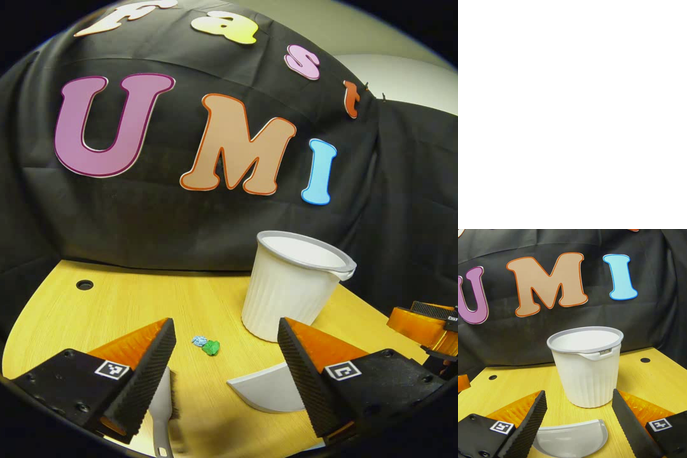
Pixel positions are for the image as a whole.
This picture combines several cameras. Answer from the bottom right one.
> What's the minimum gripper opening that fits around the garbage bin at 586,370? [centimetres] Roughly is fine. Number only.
17
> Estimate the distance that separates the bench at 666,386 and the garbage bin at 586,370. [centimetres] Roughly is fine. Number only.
36
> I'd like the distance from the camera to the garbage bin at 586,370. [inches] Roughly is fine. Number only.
13
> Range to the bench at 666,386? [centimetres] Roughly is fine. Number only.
41
